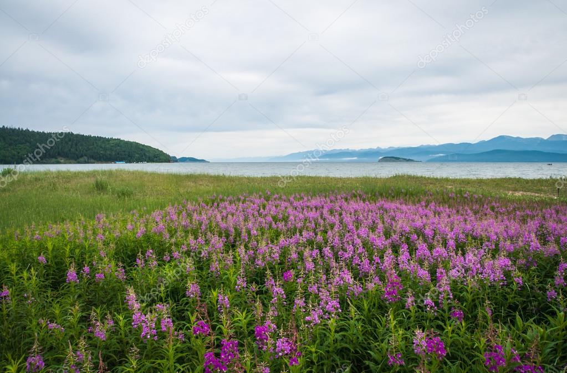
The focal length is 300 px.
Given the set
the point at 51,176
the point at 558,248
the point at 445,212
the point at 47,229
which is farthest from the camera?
the point at 51,176

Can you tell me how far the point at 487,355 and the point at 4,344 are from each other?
5.90 metres

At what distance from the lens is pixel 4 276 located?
6004 mm

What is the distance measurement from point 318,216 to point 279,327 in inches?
240

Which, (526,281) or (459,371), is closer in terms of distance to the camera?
(459,371)

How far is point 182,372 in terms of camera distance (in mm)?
3551

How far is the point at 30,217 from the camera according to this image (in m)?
12.2

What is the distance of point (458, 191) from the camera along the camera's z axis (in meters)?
17.2

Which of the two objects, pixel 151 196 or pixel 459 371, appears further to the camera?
pixel 151 196

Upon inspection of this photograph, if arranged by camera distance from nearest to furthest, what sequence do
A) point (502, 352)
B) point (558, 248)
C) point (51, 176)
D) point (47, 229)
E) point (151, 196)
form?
1. point (502, 352)
2. point (558, 248)
3. point (47, 229)
4. point (151, 196)
5. point (51, 176)

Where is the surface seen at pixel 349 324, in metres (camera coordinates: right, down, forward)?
(0.94, 1.97, 4.27)

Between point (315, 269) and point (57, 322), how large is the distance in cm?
426

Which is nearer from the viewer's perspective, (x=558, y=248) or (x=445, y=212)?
(x=558, y=248)

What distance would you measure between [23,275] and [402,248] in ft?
25.0

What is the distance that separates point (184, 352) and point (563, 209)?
551 inches

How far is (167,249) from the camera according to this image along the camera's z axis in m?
7.70

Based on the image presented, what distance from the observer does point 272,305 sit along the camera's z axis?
4605 millimetres

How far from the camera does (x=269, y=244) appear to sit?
684cm

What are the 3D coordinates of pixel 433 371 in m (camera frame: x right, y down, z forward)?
(1.55, 1.92, 3.11)

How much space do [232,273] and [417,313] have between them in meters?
3.19

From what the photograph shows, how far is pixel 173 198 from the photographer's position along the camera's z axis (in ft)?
54.2

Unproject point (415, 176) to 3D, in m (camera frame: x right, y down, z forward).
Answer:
(14.24, -1.04, 32.22)

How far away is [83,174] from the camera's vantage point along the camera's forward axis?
31.2 meters
